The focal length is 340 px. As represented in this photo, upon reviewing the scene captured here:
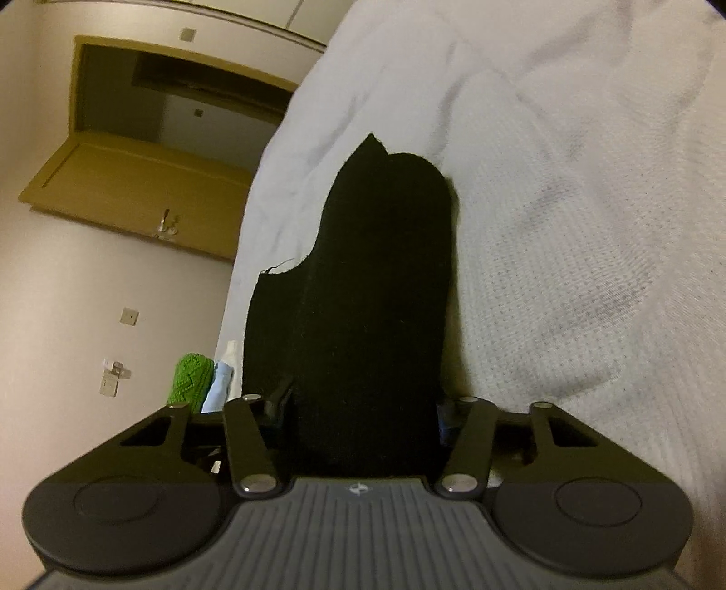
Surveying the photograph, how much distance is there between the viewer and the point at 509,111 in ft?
0.508

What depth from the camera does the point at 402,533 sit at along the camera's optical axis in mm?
45

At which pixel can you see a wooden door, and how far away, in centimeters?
[135,191], 151.2 centimeters

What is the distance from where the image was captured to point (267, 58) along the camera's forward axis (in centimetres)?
138.3

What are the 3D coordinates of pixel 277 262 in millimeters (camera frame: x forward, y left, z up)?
(460, 117, 67)

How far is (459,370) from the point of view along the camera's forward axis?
5.66 inches

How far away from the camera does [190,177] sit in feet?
5.659

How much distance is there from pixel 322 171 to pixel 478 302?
0.328 meters

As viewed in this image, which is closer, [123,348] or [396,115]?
[396,115]

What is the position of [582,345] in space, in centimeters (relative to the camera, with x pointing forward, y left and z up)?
(9.7, -7.6, -1.2)

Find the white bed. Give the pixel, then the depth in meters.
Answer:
(590, 226), 0.106 meters

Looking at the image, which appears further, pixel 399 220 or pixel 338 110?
pixel 338 110

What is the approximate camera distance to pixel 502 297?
0.136m

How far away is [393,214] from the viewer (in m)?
0.174

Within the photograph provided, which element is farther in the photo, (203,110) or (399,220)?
(203,110)

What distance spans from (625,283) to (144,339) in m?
1.764

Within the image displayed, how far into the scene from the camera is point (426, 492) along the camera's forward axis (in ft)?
0.180

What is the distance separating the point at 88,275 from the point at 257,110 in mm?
1997

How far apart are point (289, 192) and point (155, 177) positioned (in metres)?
1.684
